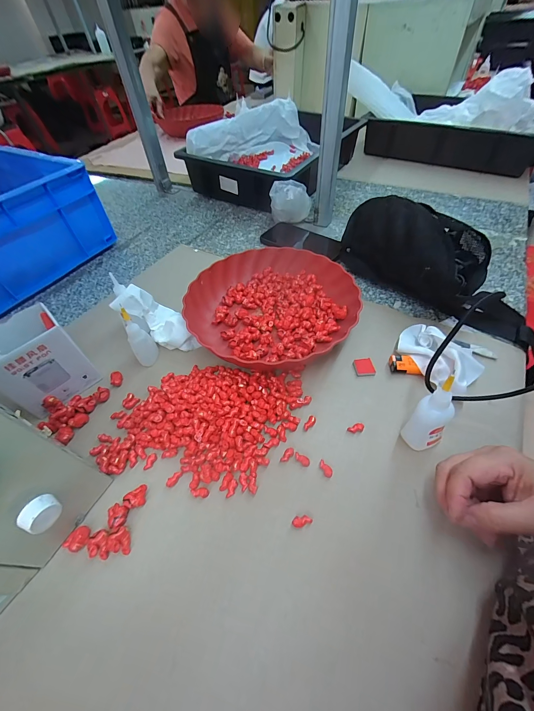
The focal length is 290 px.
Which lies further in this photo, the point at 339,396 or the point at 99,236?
the point at 99,236

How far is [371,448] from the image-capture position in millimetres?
314

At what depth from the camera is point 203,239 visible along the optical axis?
2.043 feet

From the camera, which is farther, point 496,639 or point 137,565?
point 137,565

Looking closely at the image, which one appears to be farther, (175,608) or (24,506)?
(175,608)

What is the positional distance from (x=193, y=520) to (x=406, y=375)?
296 mm

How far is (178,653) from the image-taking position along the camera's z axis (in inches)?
8.94

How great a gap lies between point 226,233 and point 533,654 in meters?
0.683

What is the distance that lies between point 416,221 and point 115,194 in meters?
0.782

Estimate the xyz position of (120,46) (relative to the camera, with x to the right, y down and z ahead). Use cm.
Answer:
(-30.2, -63.9, 59.8)

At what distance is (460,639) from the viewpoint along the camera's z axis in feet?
0.714

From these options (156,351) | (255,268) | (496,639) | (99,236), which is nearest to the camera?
(496,639)

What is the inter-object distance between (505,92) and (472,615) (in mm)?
1020

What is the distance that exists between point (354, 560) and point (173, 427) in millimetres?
220

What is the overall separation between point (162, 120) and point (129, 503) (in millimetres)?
1319

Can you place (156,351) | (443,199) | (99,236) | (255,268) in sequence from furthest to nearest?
(443,199), (99,236), (255,268), (156,351)

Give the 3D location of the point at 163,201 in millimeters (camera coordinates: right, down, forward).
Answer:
(-270, -402, 756)

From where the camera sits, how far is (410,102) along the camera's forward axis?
895mm

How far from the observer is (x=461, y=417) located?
1.093 feet

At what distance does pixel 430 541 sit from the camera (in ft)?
0.846

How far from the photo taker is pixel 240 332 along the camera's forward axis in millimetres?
420

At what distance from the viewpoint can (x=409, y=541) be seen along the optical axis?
0.260 meters

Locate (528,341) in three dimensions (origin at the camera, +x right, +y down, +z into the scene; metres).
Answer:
(0.347, -0.019, 0.385)
